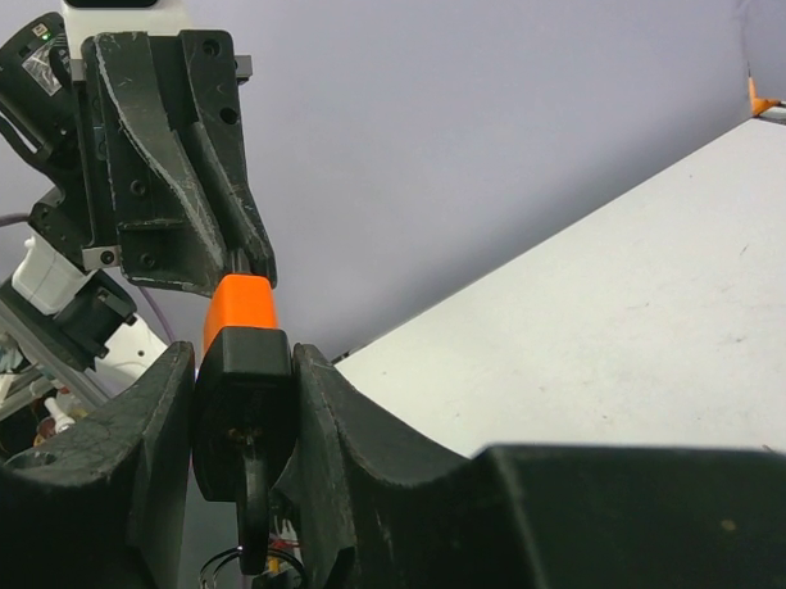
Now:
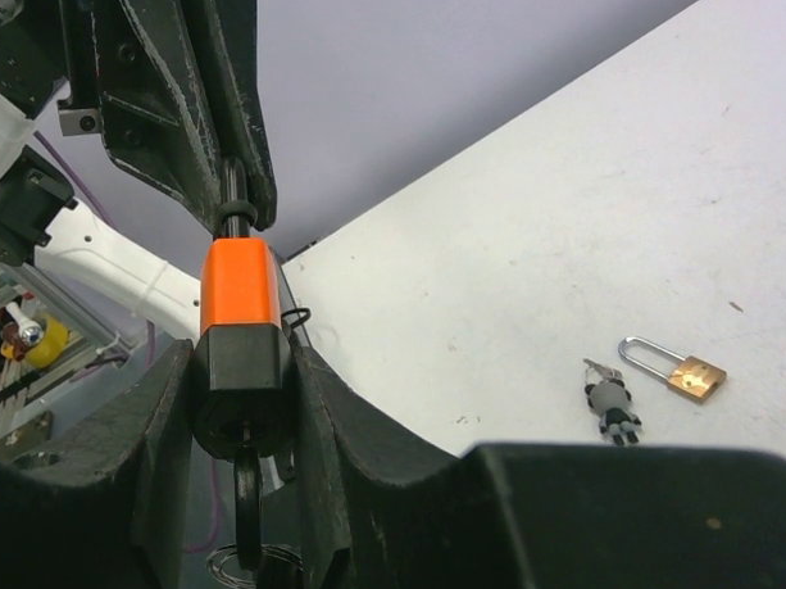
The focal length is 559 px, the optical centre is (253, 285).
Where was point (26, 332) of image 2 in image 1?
[62, 428]
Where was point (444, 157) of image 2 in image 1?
[472, 277]
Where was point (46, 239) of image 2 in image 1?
[105, 352]
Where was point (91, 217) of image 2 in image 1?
[146, 333]
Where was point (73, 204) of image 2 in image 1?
[132, 321]
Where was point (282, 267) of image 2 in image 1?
hidden
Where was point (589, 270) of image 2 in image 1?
[618, 401]
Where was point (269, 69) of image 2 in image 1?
[309, 197]
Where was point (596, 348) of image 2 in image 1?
hidden
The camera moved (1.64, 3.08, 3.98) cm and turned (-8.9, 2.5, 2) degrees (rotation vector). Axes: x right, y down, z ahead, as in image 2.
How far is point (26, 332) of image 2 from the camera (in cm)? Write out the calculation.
In image 1: (62, 428)
Lens distortion: small
With the camera's turn undone = (62, 428) rotated by (8.9, -2.5, -2) degrees = (44, 347)
Shift in x = 44 - 26 = 18 px
Pixels from centre = 44 - 253 = -209 px
Depth = (focal length · move right - pixels from centre · move ahead) / shift = (559 · 1.64 - (-209) · 3.98) / 18 = (916.76 - (-831.82)) / 18 = 1748.58 / 18 = 97.1 cm
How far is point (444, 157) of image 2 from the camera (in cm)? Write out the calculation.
In image 1: (472, 277)
Lens distortion: small
With the camera's turn undone = (472, 277) rotated by (8.9, -2.5, -2) degrees = (445, 183)
Shift in y = 183 - 157 = 26 px
Pixels from centre = 183 - 285 = -102 px
Depth = (focal length · move down - pixels from centre · move ahead) / shift = (559 · 3.08 - (-102) · 3.98) / 26 = (1721.72 - (-405.96)) / 26 = 2127.68 / 26 = 81.8 cm
